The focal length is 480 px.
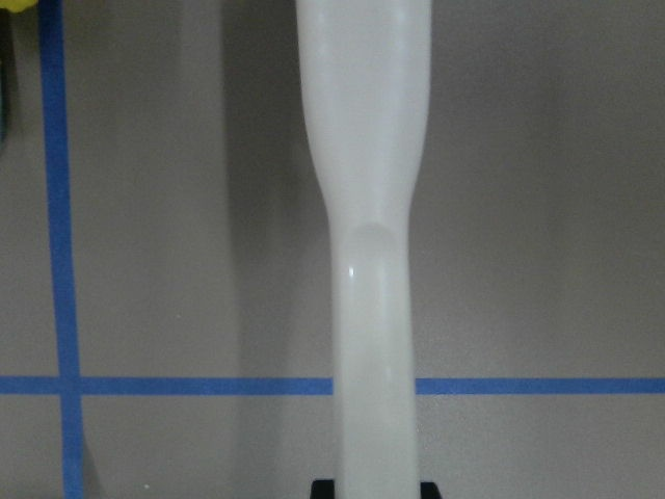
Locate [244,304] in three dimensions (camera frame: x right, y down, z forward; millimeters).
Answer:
(-45, 28, 243)

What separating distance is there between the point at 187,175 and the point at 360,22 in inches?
5.02

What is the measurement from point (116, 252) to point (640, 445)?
12.59 inches

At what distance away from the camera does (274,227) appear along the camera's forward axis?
236 mm

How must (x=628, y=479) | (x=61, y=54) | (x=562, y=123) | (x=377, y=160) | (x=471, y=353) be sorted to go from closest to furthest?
(x=377, y=160) < (x=61, y=54) < (x=562, y=123) < (x=471, y=353) < (x=628, y=479)

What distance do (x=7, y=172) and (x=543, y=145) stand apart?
0.255m

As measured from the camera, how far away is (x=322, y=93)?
129mm

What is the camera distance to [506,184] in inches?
9.63

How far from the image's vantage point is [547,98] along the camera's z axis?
23.7 cm

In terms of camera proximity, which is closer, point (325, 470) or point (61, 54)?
point (61, 54)

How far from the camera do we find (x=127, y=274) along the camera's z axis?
9.18 inches

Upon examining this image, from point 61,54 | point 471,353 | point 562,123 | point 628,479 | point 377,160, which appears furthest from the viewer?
point 628,479

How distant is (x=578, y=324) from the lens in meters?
0.268

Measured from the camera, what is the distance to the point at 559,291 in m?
0.262

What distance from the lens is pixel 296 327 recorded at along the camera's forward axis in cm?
24.9

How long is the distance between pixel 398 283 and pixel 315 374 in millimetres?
143

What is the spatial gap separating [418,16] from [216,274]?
15.5cm

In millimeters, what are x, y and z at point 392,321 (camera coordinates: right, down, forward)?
(15, 19, 127)

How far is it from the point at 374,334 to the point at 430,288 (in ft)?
0.437

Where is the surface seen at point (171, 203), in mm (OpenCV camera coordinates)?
(-77, -21, 228)

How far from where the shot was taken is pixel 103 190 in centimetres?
22.3

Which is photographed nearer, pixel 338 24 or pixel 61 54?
pixel 338 24

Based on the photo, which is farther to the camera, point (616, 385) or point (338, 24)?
point (616, 385)
